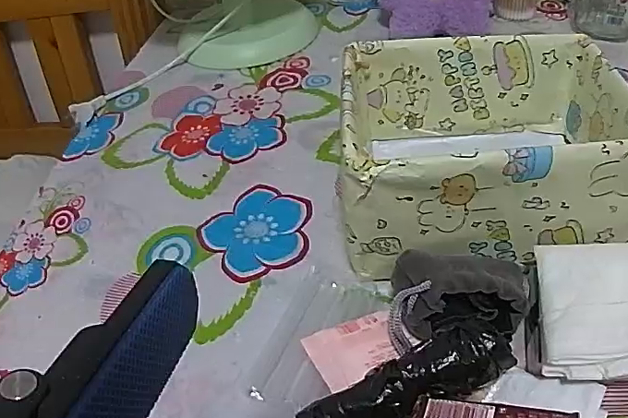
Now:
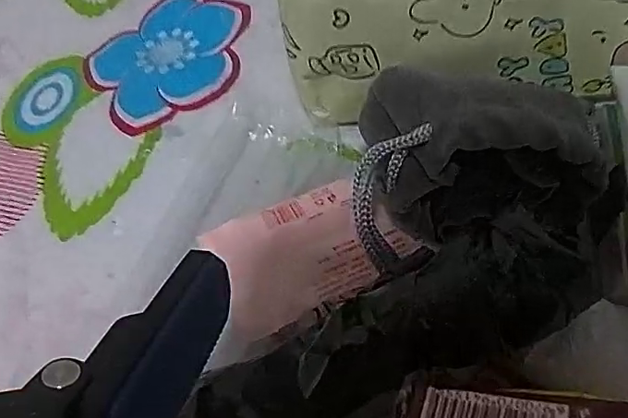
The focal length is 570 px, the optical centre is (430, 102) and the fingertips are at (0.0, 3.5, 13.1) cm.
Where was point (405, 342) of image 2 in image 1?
[416, 387]
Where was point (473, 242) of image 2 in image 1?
[452, 337]
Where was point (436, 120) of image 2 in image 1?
[432, 278]
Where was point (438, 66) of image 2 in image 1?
[433, 249]
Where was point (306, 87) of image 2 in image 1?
[356, 258]
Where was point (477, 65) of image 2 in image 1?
[456, 247]
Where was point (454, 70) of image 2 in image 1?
[442, 251]
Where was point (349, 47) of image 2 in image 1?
[385, 238]
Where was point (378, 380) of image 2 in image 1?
[402, 410]
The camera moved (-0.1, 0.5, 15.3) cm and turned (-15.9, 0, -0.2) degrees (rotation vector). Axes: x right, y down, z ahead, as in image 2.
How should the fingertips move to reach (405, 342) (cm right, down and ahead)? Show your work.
Same point in image 1: (416, 387)
Lens distortion: too large to triangulate
Depth by eye: about 11.9 cm
Right of the camera: about -0.5 cm
Down from the camera: about 5.4 cm
Offset = (right, down, depth) - fingertips = (-0.5, 5.4, 11.9) - (0.0, 3.5, 13.1) = (-0.5, 1.9, -1.2) cm
If I closed now, would that point be between the fingertips? maybe
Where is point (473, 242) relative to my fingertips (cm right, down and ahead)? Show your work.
Same point in image 1: (452, 337)
Lens distortion: too large to triangulate
Depth by eye: about 13.8 cm
Right of the camera = (x - centre x) * depth / focal length = (473 - 430) * 13.8 / 570 = 1.0 cm
Down from the camera = (y - centre y) * depth / focal length = (242 - 102) * 13.8 / 570 = 3.4 cm
Offset = (right, down, depth) - fingertips = (1.0, 3.4, 13.8) - (0.0, 3.5, 13.1) = (1.0, -0.1, 0.7) cm
If I closed now, would that point be between the fingertips? maybe
